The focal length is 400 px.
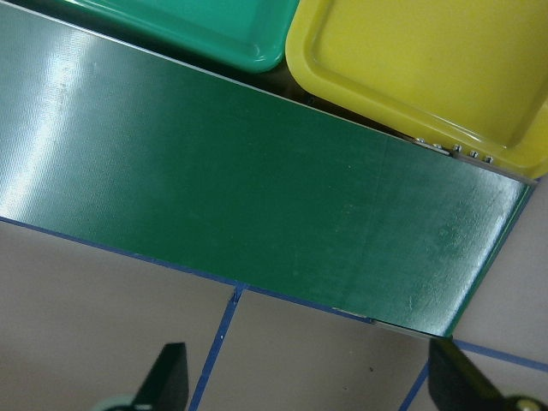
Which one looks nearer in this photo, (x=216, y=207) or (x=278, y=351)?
(x=216, y=207)

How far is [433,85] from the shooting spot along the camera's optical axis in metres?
0.351

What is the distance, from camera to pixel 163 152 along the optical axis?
0.953 feet

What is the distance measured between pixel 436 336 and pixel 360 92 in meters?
0.227

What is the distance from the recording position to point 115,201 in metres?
0.301

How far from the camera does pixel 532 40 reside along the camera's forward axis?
0.343 meters

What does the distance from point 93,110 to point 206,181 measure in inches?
3.62

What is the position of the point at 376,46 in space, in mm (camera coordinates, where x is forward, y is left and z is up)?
(338, -85, 135)

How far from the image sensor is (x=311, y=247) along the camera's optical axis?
0.321 metres

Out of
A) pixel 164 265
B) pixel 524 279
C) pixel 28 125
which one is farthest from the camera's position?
pixel 524 279

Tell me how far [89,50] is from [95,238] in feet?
0.449

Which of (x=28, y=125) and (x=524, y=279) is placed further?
(x=524, y=279)

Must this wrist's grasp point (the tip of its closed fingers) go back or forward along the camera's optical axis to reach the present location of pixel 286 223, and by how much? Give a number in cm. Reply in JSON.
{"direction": "forward", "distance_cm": 15.3}

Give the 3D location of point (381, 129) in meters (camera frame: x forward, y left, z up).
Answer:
(0.350, -0.093, 0.067)

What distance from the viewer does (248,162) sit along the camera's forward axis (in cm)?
29.6

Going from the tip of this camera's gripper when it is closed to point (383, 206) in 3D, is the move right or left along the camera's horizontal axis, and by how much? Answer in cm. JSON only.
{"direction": "right", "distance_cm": 7.2}

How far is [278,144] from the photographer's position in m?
0.292

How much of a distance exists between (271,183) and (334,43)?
0.135m

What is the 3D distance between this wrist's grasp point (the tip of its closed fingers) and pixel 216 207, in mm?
167

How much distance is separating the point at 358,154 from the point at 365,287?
0.114 metres

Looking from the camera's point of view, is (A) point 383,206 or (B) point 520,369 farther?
(B) point 520,369

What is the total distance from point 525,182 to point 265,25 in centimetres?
24.3

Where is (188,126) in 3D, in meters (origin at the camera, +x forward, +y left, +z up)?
(0.285, 0.062, 0.057)

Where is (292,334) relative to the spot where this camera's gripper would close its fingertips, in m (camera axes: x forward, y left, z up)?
(0.271, -0.006, -0.082)

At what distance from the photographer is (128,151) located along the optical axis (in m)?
0.289

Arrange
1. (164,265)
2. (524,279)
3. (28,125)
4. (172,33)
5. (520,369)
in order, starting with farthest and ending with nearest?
(520,369)
(524,279)
(164,265)
(172,33)
(28,125)

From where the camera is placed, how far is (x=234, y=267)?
322 mm
